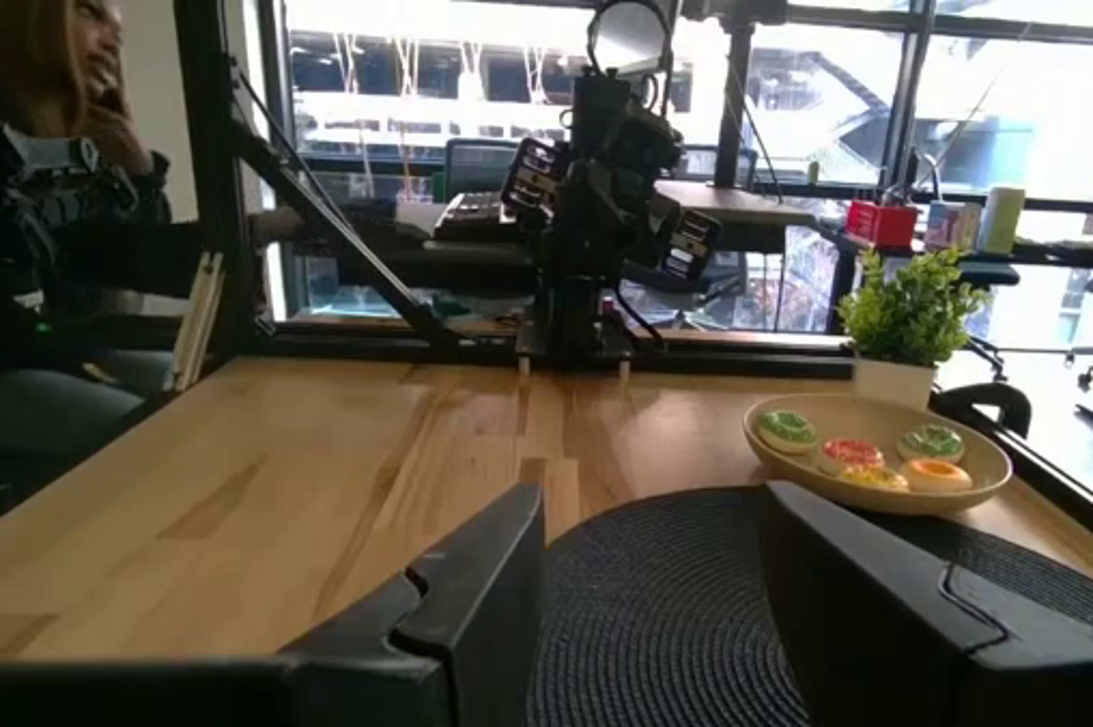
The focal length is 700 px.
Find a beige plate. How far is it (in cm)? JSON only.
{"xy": [846, 418], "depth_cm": 60.8}
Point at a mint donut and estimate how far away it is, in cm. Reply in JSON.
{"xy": [784, 429], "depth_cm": 56.9}
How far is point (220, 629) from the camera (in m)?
0.351
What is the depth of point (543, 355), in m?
0.738
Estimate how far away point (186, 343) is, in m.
0.657
